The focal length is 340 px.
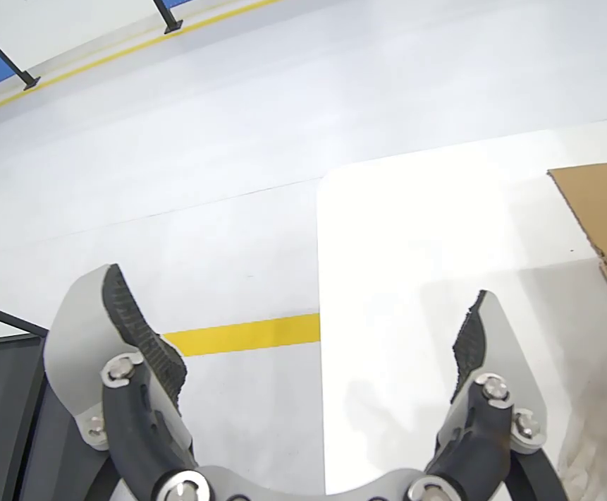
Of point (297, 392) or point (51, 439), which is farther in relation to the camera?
point (297, 392)

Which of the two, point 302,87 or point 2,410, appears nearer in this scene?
point 2,410

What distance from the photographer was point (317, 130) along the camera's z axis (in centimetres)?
154.5

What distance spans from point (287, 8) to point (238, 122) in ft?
3.455

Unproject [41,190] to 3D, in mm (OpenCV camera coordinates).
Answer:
(-1448, -336, 1839)

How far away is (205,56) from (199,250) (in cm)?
144.5

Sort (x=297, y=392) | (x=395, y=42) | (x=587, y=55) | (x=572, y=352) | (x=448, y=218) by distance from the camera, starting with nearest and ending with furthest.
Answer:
(x=572, y=352) < (x=448, y=218) < (x=297, y=392) < (x=587, y=55) < (x=395, y=42)

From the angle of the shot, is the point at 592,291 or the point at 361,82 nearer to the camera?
the point at 592,291

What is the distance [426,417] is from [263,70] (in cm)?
199.0

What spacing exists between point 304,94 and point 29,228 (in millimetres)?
1557

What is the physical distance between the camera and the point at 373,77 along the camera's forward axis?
1.646 metres

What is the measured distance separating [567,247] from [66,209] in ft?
6.607

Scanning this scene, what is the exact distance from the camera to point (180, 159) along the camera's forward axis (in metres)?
1.678

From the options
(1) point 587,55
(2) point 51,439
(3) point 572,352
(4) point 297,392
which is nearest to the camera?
(3) point 572,352

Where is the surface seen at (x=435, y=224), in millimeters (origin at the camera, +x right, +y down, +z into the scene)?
(163, -32, 420)

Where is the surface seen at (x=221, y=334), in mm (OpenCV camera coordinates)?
(-281, 287, 1145)

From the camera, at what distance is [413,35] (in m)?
1.747

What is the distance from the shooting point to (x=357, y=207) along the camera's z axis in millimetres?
462

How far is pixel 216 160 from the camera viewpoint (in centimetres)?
160.6

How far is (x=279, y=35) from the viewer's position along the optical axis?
2.058 m

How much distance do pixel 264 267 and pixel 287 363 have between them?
367 millimetres

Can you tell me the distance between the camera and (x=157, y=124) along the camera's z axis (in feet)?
6.181

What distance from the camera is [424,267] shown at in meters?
0.393
